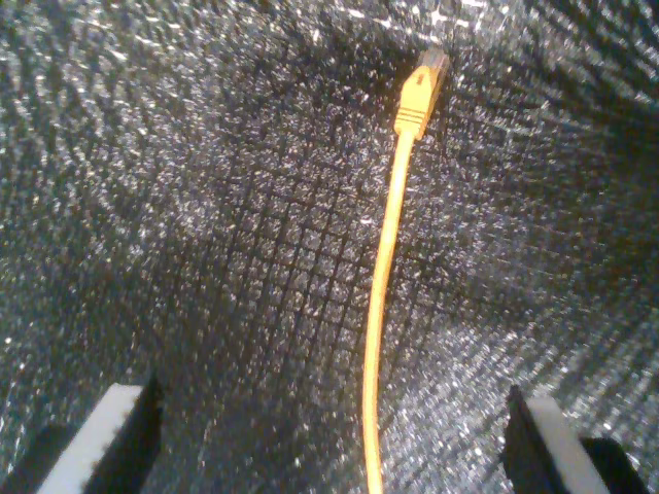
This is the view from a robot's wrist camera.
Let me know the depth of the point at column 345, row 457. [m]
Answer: 0.27
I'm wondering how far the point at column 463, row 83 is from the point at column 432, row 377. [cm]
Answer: 12
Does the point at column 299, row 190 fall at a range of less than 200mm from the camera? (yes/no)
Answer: No.
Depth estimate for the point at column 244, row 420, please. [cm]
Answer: 27
